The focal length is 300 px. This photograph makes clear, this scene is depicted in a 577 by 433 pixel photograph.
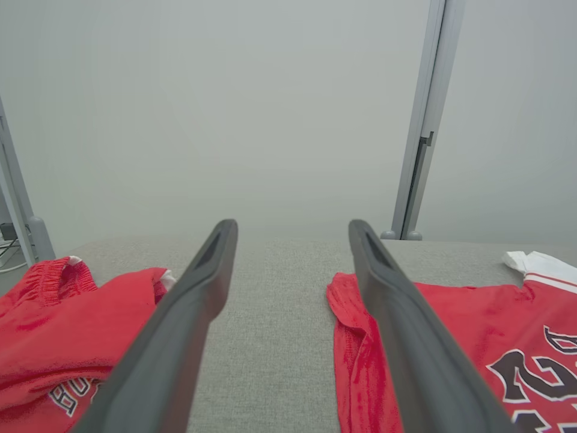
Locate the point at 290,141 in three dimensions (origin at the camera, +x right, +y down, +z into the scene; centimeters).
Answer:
(0.6, -18.0, 69.4)

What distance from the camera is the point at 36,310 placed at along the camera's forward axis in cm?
26.1

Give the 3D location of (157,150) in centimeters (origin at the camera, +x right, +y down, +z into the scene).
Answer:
(-31.8, -16.1, 72.2)

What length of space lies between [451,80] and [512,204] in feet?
1.21

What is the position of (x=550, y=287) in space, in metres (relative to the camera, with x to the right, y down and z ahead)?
(0.311, 0.085, 0.326)

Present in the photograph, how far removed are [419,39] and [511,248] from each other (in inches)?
18.00

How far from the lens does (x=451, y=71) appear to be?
61.0 cm

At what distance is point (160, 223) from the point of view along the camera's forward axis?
80.8 centimetres

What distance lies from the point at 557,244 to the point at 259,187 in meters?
0.84

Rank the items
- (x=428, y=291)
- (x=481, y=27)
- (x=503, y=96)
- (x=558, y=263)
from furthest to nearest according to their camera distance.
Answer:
(x=503, y=96) > (x=481, y=27) > (x=558, y=263) > (x=428, y=291)

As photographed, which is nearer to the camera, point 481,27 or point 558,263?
point 558,263

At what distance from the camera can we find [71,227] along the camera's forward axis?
82.9 cm

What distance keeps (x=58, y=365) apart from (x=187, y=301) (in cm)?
20.1

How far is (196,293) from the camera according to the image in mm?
76

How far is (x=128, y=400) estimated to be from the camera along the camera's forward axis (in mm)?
54

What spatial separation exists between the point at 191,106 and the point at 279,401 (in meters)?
0.63

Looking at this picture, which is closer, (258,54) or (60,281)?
(60,281)

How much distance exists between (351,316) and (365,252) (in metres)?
0.23

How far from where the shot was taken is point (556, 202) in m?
0.72

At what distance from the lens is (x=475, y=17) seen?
1.847ft

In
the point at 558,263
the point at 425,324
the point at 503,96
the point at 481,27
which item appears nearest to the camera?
the point at 425,324

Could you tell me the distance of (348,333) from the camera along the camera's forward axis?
28.1cm

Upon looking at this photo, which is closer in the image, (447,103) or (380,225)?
(447,103)
